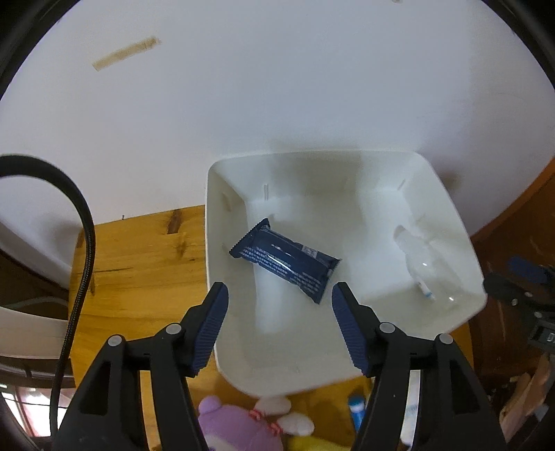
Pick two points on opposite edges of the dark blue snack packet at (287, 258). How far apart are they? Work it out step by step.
Physical size ≈ 11.3 cm
Edges: (245, 235), (328, 281)
Apparent size = √((328 − 245)² + (281 − 235)²) = 95 px
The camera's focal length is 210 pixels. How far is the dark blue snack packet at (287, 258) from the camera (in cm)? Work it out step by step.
Depth = focal length × physical size / apparent size = 210 × 11.3 / 95 = 25.0 cm
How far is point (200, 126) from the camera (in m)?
0.204
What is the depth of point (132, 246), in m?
0.274
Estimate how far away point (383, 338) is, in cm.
6.5
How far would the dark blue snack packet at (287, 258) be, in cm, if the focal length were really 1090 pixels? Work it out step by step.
Depth = focal length × physical size / apparent size = 1090 × 11.3 / 95 = 129.7 cm
